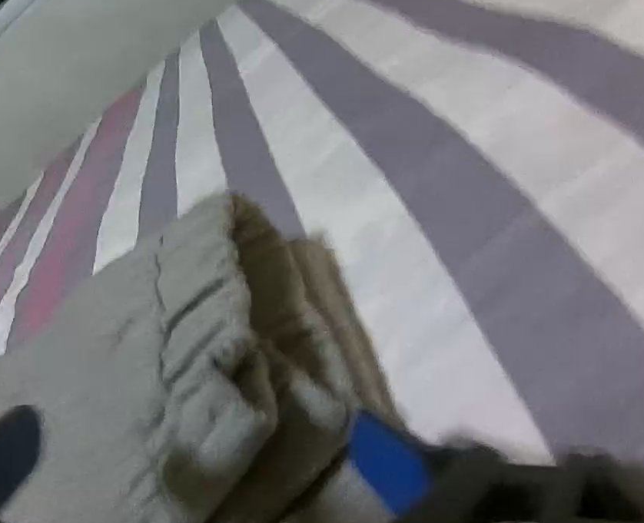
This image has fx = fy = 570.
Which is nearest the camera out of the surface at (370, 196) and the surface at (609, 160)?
The surface at (609, 160).

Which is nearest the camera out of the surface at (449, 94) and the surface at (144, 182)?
The surface at (449, 94).

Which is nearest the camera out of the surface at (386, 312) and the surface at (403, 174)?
The surface at (386, 312).

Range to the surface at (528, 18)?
350 mm.

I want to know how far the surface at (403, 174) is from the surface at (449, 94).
72 mm.

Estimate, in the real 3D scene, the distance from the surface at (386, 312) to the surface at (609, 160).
122 mm.

